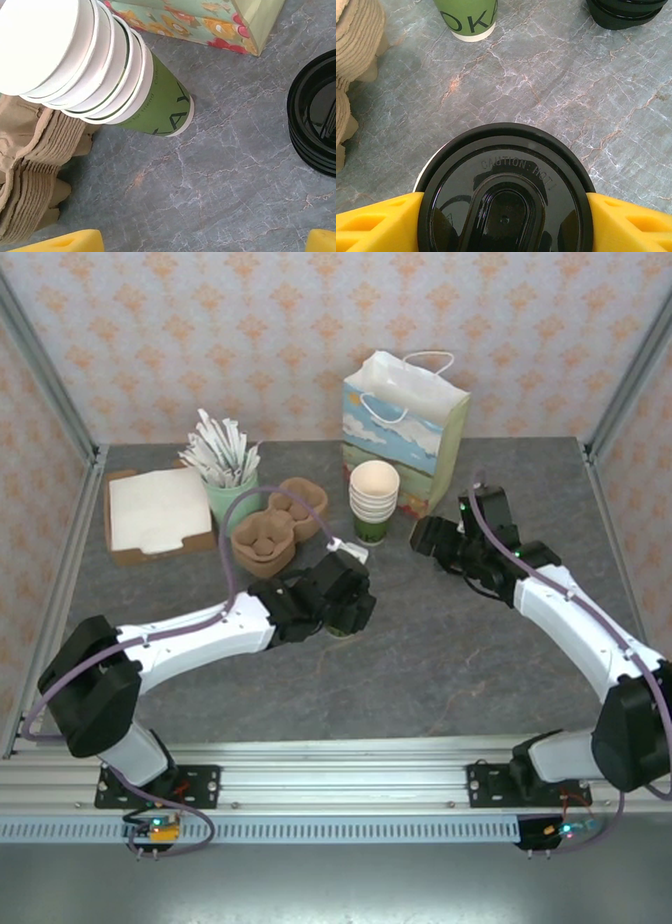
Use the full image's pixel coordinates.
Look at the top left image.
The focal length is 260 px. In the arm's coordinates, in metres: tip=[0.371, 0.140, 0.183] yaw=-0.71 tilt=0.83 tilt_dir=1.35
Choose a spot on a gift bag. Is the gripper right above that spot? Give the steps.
Gift bag: pixel (207, 11)
Going straight down, the gripper lands at: (287, 222)
Offset right in the picture ~ -0.042 m
Offset up in the picture ~ 0.184 m
Picture right, in the arm's axes = (cos(yaw), sin(yaw)) = (cos(-0.71), sin(-0.71)) = (0.758, -0.652)
Picture up, in the arm's axes = (-sin(yaw), cos(yaw)) = (0.652, 0.758)
Move = offset right * picture right + offset up * picture up = -0.042 * (0.758, -0.652) + 0.184 * (0.652, 0.758) = (0.088, 0.167) m
Goal = tip + move = (0.371, 0.140) + (0.088, 0.167) = (0.459, 0.307) m
Distance to move = sqrt(0.088**2 + 0.167**2) = 0.189 m
Lined up (within 0.02 m)? 0.189 >= 0.02, so no
